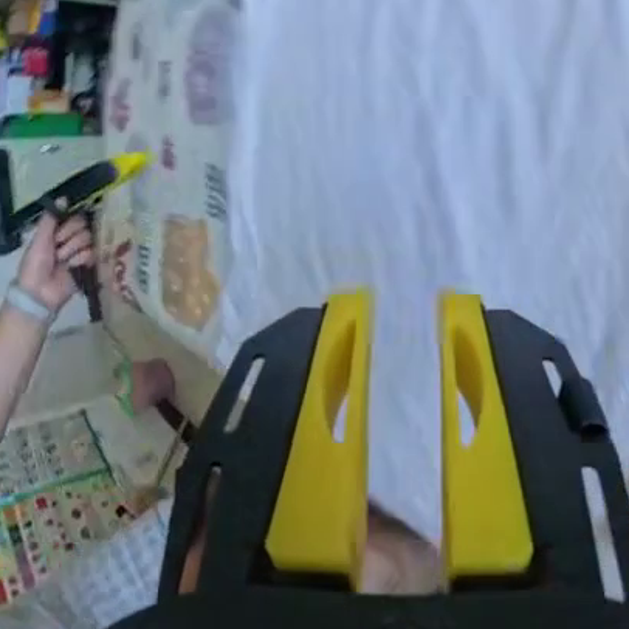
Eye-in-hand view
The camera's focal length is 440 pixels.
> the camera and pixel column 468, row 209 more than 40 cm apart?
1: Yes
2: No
2
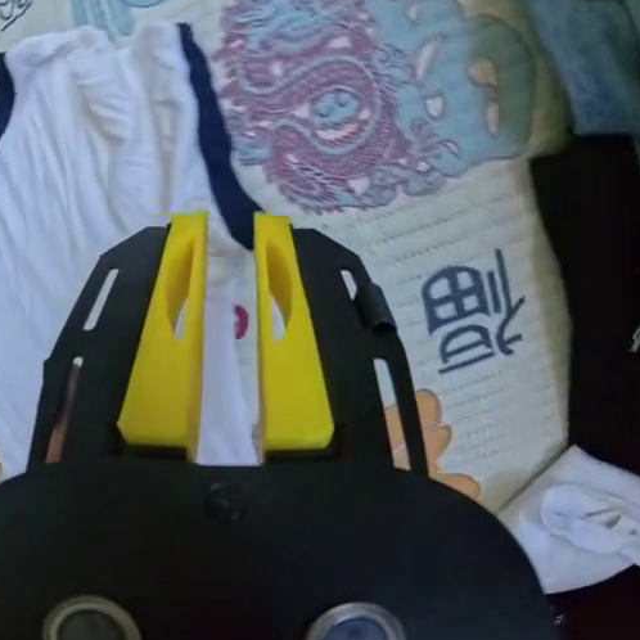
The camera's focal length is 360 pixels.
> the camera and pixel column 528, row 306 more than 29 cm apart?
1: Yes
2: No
2
